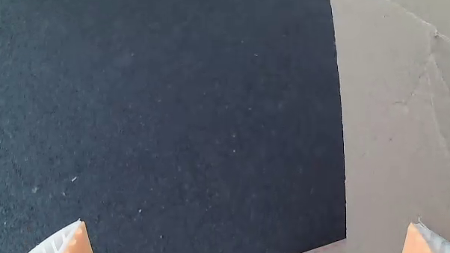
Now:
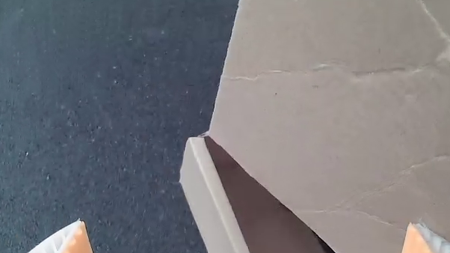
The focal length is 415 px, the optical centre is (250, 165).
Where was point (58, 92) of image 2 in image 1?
[175, 154]
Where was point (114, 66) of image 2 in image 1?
[233, 136]
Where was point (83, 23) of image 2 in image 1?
[200, 84]
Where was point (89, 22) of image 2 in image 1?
[207, 85]
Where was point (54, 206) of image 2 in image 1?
out of view
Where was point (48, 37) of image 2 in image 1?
[164, 93]
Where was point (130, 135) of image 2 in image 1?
[246, 206]
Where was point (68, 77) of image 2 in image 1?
[186, 140]
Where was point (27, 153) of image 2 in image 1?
[139, 210]
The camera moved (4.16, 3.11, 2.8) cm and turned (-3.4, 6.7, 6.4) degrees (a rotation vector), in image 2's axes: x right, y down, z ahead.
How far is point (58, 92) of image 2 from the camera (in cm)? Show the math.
Same point in image 1: (175, 154)
Lens distortion: too large to triangulate
Depth ≈ 23.9 cm
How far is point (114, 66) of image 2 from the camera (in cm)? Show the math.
Same point in image 1: (233, 136)
Lens distortion: too large to triangulate
Depth ≈ 25.2 cm
